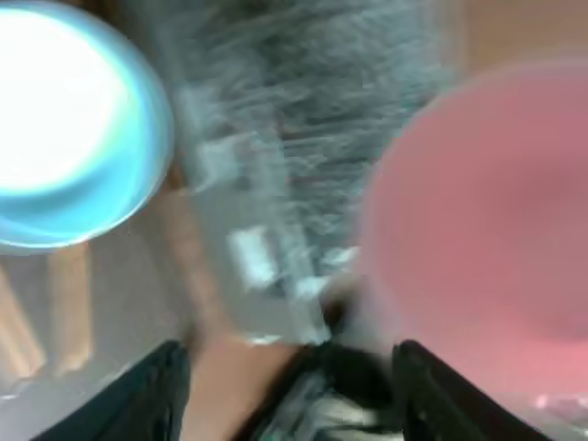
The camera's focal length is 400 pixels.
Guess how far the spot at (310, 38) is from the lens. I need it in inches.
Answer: 17.8in.
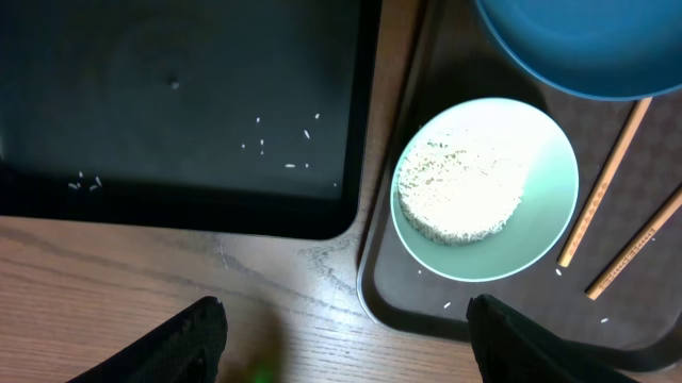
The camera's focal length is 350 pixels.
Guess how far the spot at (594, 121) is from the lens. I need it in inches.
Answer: 9.9in.
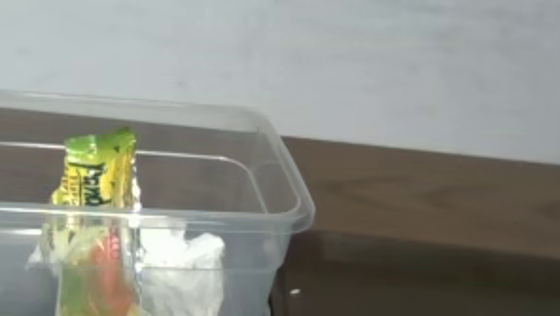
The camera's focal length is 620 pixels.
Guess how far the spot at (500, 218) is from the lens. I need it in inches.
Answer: 21.8in.
